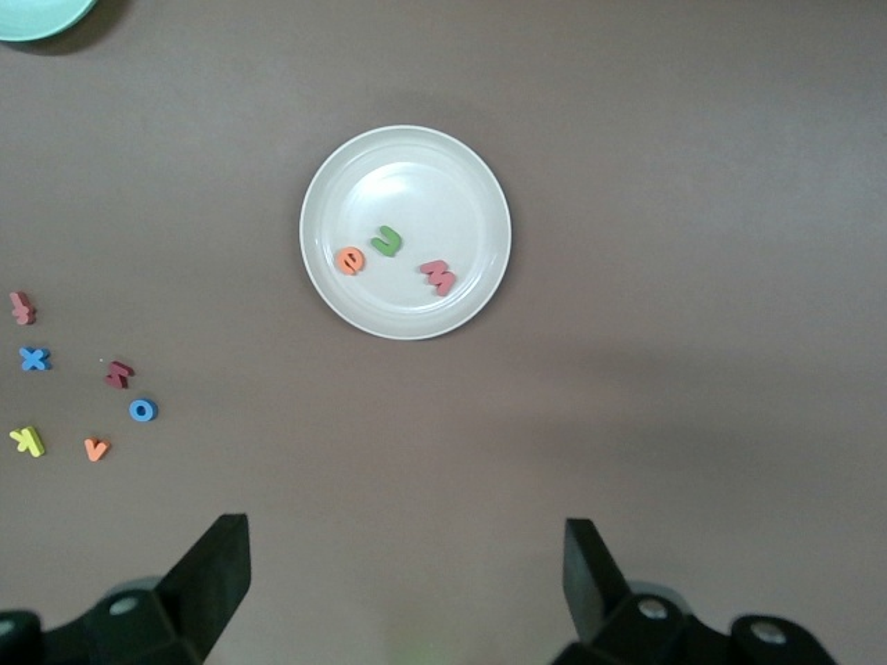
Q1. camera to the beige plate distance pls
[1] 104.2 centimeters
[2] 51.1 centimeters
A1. [2]

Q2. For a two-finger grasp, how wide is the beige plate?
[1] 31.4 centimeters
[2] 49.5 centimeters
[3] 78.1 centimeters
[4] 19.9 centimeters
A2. [4]

